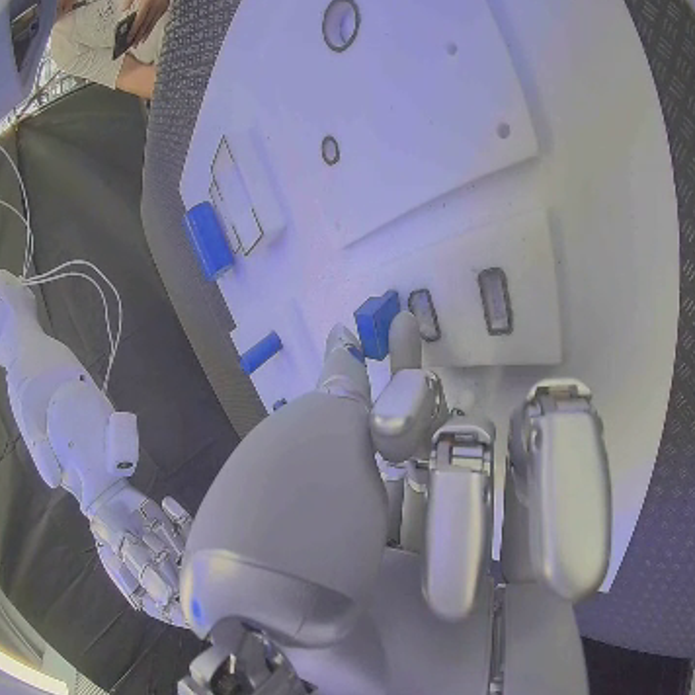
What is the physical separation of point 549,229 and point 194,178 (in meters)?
0.324

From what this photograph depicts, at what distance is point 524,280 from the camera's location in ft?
0.305

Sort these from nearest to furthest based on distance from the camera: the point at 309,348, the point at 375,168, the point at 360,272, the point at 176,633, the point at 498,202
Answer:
the point at 498,202 → the point at 375,168 → the point at 360,272 → the point at 309,348 → the point at 176,633

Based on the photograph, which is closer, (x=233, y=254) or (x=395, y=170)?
(x=395, y=170)

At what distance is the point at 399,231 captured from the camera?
0.431 ft

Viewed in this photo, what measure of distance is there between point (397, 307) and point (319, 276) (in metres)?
0.069

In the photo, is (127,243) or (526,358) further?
(127,243)

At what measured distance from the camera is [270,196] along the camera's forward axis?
177 mm

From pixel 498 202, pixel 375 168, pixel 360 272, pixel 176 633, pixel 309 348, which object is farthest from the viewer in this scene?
pixel 176 633

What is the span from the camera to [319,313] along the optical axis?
201 mm

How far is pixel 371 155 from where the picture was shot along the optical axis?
116 millimetres

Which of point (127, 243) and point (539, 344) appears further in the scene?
point (127, 243)

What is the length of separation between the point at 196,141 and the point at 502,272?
0.965ft

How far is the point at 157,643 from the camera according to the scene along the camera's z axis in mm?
665

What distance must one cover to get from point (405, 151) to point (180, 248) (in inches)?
16.10

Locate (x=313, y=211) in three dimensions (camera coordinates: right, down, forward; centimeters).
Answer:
(-2.2, -6.9, 16.2)

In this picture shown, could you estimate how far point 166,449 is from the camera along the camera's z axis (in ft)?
2.953

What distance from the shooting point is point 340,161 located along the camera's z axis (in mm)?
128

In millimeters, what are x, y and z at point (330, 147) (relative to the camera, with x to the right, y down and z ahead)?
(-9, -86, 129)

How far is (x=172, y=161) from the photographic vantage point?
0.948ft

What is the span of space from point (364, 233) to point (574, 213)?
99 millimetres

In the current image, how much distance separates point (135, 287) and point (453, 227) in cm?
115.6

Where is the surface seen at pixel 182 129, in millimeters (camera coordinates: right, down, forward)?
(-190, -209, 243)
